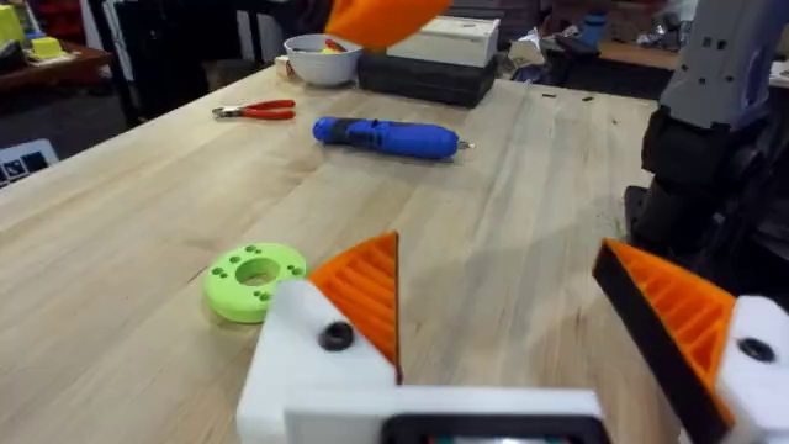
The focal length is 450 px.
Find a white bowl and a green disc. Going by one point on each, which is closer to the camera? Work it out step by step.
White bowl: at (327, 69), depth ≈ 81.7 cm
Green disc: at (253, 267), depth ≈ 40.9 cm
Depths: 40.9 < 81.7
Closer to the camera: green disc
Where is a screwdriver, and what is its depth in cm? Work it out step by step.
Position in the image: (421, 141)
Edge pixels: (313, 130), (471, 146)
Size in the image = √((471 - 313)² + (146 - 130)²) = 159 px
Real size ≈ 23.1 cm
Depth = focal length · real size / size in the image = 450 · 23.1 / 159 = 65.4 cm
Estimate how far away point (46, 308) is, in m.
0.379
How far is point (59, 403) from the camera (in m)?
0.308
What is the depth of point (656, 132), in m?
0.402
